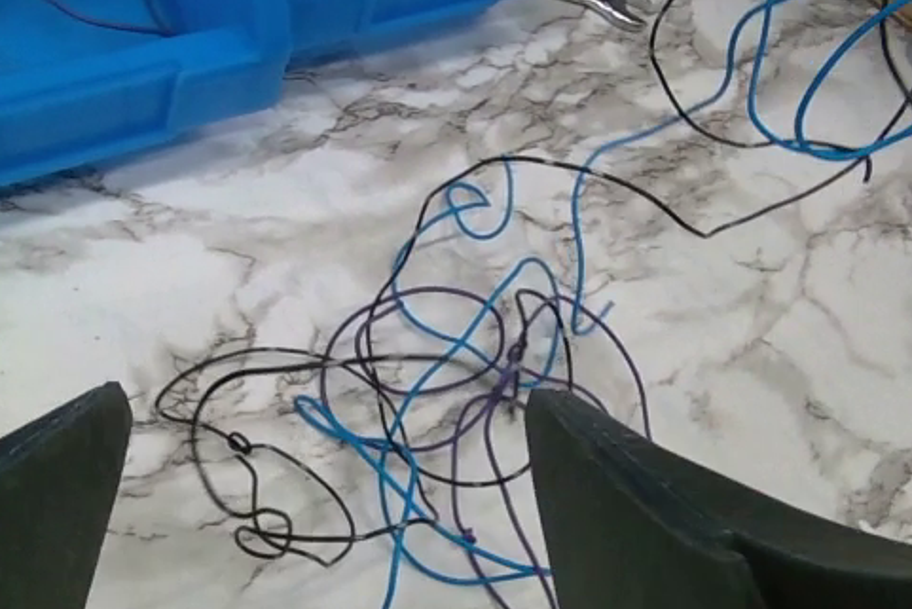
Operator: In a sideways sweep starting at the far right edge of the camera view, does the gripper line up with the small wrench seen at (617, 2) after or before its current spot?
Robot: Before.
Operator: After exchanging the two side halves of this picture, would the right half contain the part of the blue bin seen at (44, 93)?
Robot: Yes.
